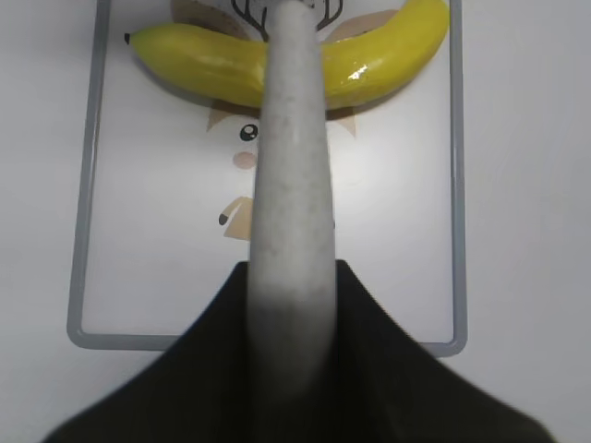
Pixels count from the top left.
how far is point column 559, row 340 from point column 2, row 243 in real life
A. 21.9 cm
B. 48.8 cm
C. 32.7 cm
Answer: C. 32.7 cm
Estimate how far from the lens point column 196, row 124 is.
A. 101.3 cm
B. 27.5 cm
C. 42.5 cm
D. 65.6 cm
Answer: B. 27.5 cm
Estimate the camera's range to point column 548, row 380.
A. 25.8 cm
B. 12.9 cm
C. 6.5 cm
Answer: A. 25.8 cm
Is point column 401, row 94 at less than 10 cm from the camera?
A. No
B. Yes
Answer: A. No
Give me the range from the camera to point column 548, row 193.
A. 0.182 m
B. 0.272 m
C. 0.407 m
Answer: B. 0.272 m
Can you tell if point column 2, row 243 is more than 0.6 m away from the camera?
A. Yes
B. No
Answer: B. No
